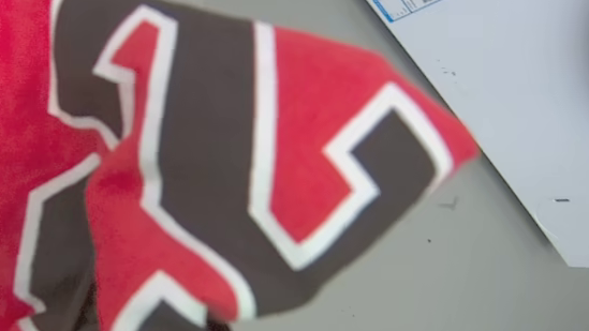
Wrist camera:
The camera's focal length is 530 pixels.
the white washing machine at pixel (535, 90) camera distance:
856 millimeters.
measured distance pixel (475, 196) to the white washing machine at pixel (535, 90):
251 millimeters.
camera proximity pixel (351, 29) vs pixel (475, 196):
Pixel (351, 29).
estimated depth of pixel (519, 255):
1103 millimeters.
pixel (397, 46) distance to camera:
897 millimeters.
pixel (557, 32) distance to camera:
781 millimeters.
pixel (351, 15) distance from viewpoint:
856 millimeters.
